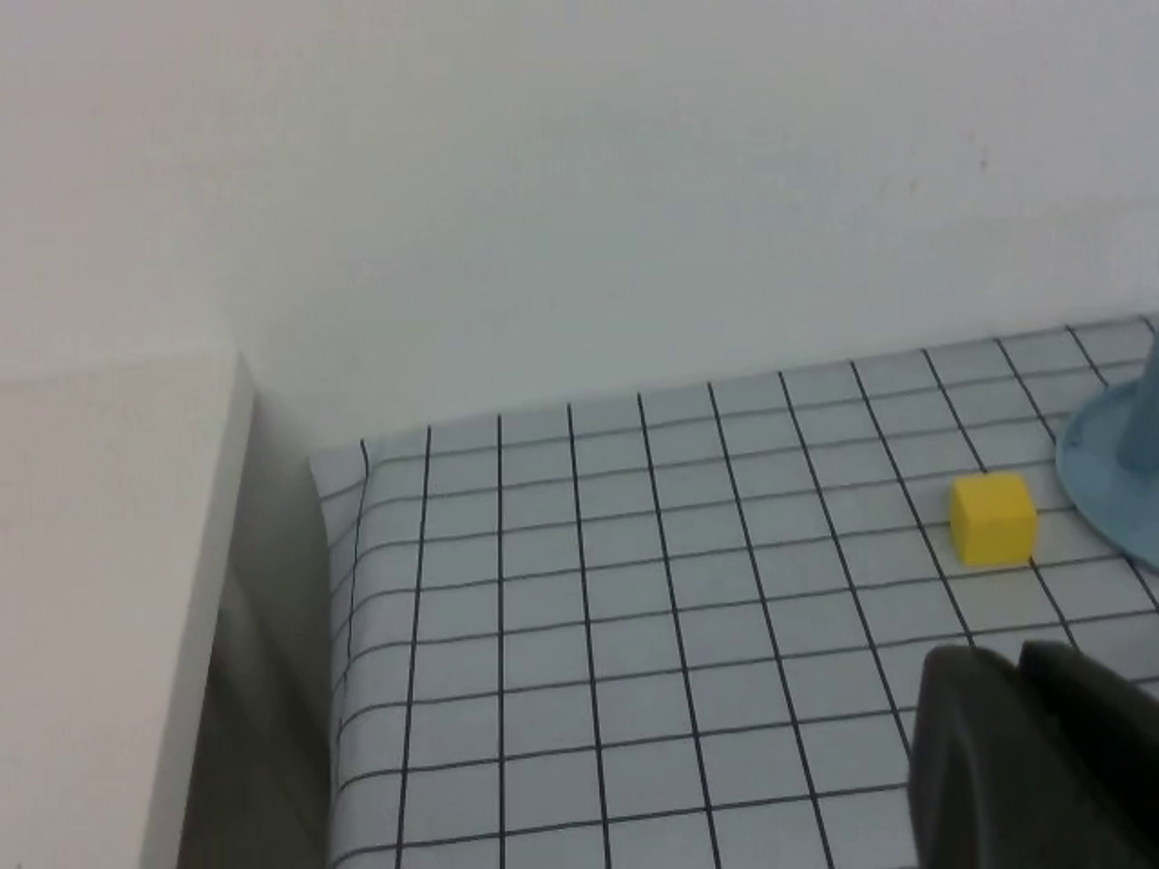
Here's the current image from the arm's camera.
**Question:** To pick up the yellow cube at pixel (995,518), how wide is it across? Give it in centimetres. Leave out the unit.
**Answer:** 5

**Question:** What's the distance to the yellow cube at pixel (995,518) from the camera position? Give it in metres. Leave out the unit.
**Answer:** 0.60

